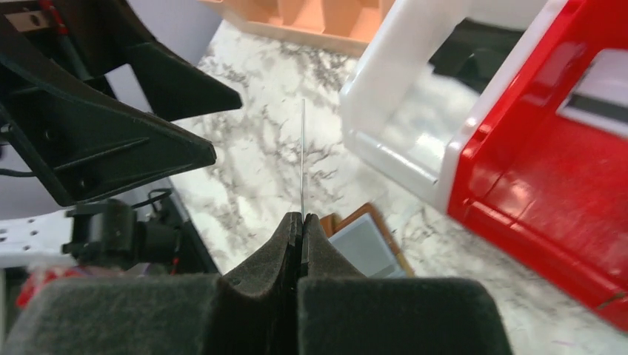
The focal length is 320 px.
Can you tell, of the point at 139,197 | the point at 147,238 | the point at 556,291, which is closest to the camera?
the point at 556,291

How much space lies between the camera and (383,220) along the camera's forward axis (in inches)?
12.41

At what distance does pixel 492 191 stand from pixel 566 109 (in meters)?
0.080

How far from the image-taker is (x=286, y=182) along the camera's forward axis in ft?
1.335

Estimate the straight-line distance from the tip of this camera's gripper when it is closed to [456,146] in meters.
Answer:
0.122

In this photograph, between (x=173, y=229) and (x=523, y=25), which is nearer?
(x=523, y=25)

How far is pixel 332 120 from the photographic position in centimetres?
38.3

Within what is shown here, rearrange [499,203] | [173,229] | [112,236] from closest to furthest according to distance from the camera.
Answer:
[499,203] → [112,236] → [173,229]

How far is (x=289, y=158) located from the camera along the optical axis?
412mm

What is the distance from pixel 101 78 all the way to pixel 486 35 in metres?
0.316

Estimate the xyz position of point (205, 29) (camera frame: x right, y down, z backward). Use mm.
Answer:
(-217, -296, -628)

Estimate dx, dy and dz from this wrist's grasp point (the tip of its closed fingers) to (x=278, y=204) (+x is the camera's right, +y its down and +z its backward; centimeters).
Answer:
(-4.2, 1.3, -25.8)

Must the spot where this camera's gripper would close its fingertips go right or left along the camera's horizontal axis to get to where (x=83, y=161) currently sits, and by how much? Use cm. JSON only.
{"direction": "left", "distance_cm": 11.9}

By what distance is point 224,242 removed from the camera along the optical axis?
456 mm

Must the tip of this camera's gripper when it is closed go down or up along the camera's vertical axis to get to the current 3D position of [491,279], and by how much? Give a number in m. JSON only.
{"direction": "down", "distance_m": 0.060}

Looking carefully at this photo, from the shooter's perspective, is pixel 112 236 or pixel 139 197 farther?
pixel 139 197

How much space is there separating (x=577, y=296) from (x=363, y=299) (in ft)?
0.762

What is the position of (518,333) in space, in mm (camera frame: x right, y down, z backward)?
(147, 113, -231)

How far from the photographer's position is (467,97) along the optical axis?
29.0cm

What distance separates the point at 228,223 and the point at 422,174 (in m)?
0.299

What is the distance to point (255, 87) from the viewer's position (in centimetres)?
48.9

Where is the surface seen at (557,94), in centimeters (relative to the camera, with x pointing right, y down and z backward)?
(17.5, -6.2, -23.0)

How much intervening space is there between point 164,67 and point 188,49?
44.3cm

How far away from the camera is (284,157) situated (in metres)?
0.419

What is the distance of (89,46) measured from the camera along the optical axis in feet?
0.679

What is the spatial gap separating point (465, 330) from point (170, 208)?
0.579m
